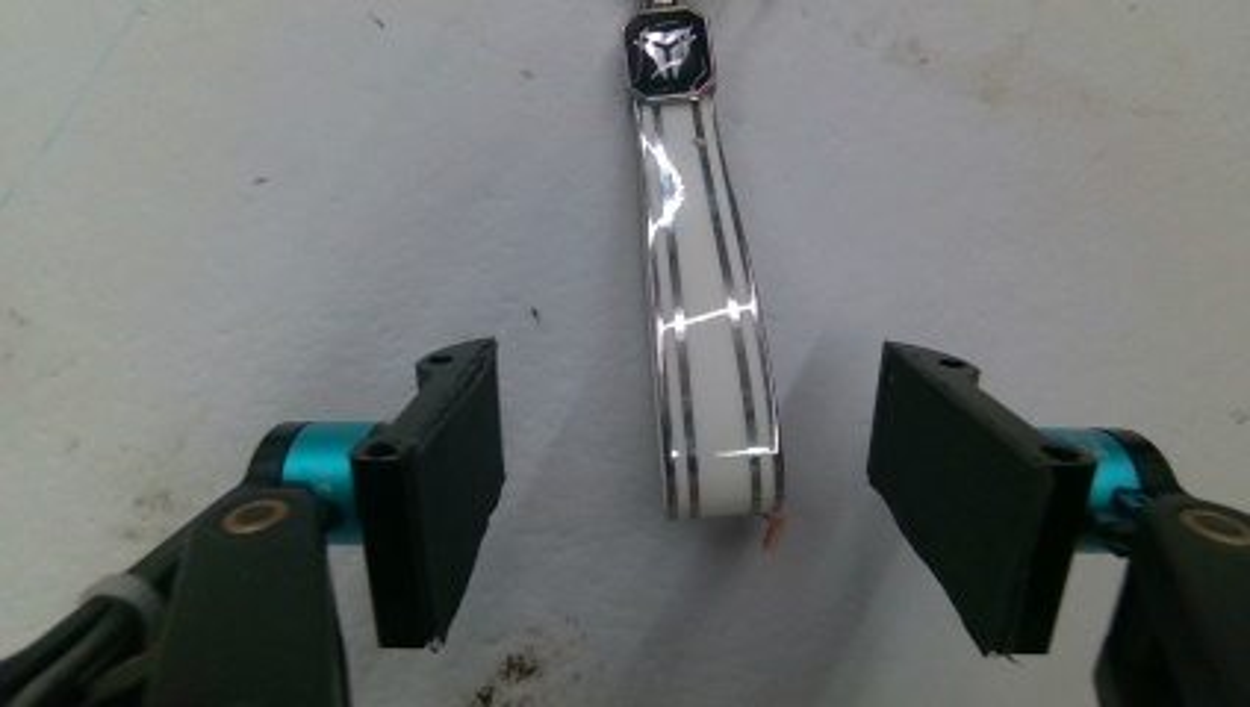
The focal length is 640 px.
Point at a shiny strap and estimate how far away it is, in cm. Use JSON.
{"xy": [706, 354], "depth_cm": 10.1}
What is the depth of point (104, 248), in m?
0.121
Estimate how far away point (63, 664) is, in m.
0.055
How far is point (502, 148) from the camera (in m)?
0.122
